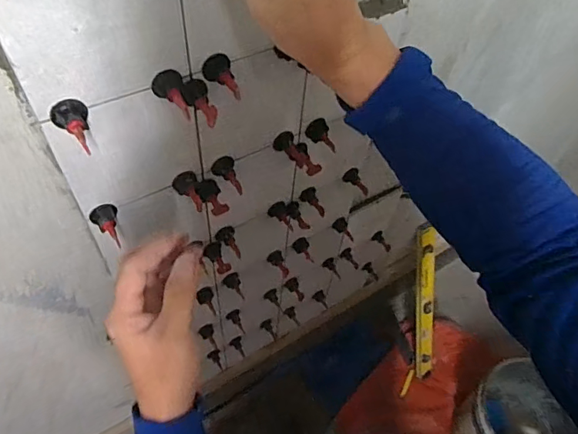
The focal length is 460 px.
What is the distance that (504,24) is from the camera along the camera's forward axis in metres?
0.804

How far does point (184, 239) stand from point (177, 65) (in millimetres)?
182

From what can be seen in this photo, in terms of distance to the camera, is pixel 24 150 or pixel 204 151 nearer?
pixel 24 150

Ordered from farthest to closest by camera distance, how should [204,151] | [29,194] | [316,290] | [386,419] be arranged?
[386,419] → [316,290] → [204,151] → [29,194]

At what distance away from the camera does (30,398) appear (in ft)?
2.679

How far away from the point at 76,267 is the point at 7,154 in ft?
0.681

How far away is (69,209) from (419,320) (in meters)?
1.253

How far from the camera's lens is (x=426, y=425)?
159.7 cm

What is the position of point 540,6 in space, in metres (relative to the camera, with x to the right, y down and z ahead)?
(0.451, -0.376, 0.826)

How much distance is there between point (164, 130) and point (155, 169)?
5.8 cm

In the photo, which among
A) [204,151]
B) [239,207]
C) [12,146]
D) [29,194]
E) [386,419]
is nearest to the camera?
[12,146]

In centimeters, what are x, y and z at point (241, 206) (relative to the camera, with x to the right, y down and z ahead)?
(-7.3, -1.6, 70.5)

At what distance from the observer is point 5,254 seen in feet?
1.772

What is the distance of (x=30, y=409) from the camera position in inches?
32.87

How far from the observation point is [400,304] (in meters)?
1.718

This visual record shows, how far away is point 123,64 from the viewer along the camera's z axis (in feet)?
1.387

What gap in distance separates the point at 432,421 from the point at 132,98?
5.094ft

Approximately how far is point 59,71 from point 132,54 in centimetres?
6.5

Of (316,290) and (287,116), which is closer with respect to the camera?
(287,116)

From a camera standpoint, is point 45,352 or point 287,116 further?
point 45,352

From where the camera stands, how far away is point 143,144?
1.664 feet

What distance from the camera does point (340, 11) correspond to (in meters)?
0.302

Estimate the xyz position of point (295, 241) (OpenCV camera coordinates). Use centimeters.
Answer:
(1.2, 4.7, 89.0)
